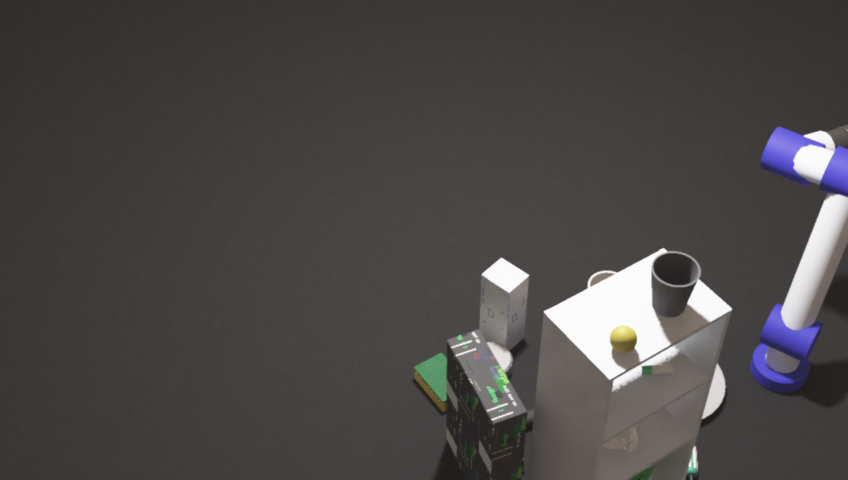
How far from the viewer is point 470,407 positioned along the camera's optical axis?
74.54 inches

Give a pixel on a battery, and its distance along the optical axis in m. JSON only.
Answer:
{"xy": [656, 369], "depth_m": 1.806}

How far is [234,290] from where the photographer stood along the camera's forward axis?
7.853 feet

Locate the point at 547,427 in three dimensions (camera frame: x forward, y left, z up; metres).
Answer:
(1.855, -0.200, -0.304)

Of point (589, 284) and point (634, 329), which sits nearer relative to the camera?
point (634, 329)

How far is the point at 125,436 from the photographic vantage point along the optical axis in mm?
2138

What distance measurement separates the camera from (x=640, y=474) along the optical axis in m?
1.979

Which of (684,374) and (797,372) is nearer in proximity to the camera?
(684,374)

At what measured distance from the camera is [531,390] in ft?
7.228

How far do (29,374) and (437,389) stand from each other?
804 mm

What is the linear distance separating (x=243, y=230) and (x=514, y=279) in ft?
2.233

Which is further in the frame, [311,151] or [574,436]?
[311,151]

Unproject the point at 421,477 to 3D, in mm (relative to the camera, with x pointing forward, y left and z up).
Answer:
(2068, 5, -430)

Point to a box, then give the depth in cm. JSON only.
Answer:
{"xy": [503, 304], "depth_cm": 217.0}

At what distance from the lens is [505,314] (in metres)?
2.184

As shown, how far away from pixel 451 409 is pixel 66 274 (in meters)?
0.936

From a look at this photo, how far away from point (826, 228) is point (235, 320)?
1.155 m

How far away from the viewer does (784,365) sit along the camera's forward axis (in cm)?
216.7

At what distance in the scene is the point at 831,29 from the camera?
3.028 meters
